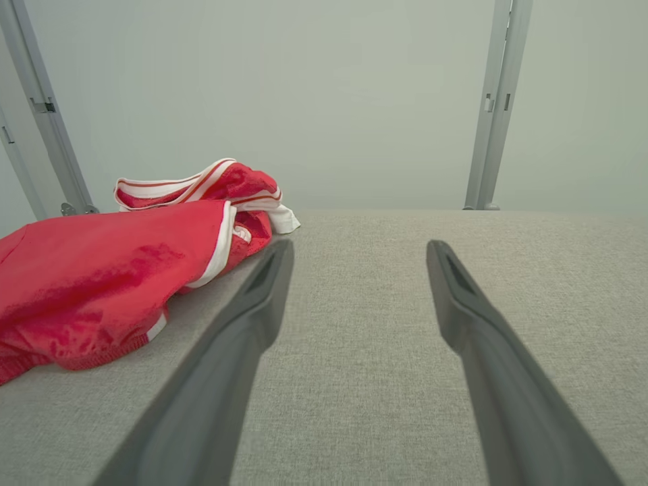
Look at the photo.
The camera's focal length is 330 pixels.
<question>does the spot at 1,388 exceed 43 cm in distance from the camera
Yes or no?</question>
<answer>No.</answer>
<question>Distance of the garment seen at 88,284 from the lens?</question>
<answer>25.0 cm.</answer>
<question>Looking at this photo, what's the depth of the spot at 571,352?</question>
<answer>24.5 cm.</answer>
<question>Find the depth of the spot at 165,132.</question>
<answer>70.4 cm.</answer>
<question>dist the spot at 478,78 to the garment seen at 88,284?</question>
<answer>70.8 cm.</answer>
